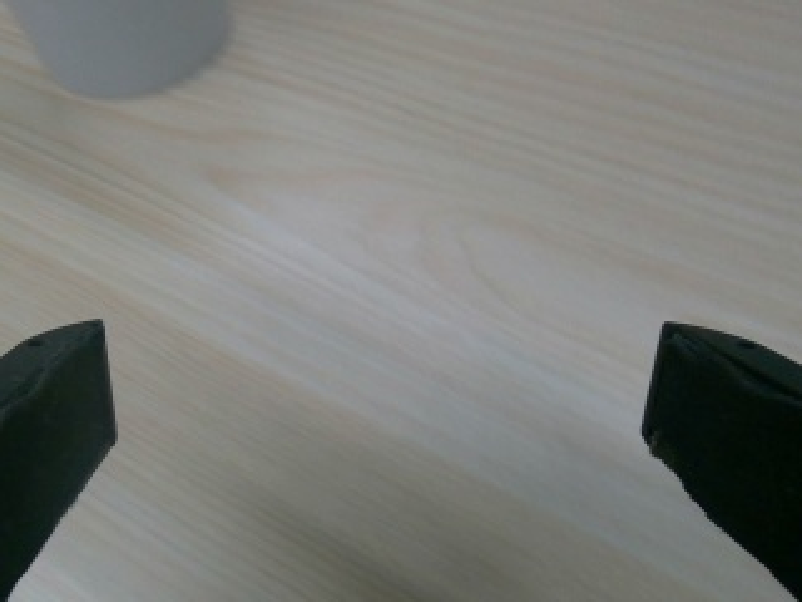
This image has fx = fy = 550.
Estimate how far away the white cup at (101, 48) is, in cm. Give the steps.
True span ≈ 6.8 cm
Edge pixels: (36, 48), (216, 48)
Span in pixels = 216 - 36 = 180 px
Depth = focal length * true span / span in pixels = 550 * 6.8 / 180 = 20.8 cm
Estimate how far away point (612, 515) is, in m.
0.134
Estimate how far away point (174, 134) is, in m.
0.205
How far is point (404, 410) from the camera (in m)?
0.149
